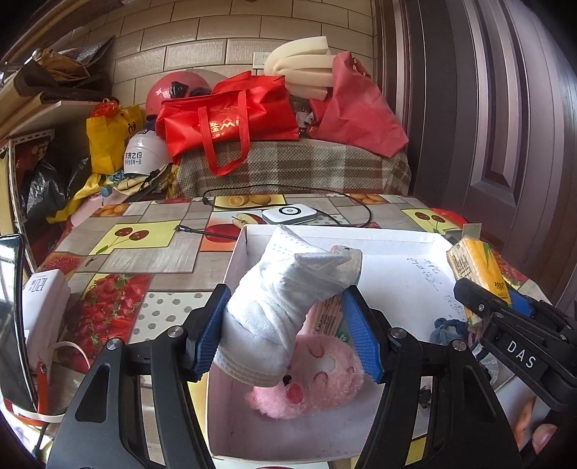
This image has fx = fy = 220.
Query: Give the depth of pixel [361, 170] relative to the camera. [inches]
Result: 24.0 in
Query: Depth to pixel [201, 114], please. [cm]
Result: 50.1 cm
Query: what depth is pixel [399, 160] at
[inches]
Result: 23.4 in
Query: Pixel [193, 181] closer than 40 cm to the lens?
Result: no
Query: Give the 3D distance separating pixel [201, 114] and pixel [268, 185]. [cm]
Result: 28.4 cm
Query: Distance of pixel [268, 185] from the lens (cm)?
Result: 62.6 cm
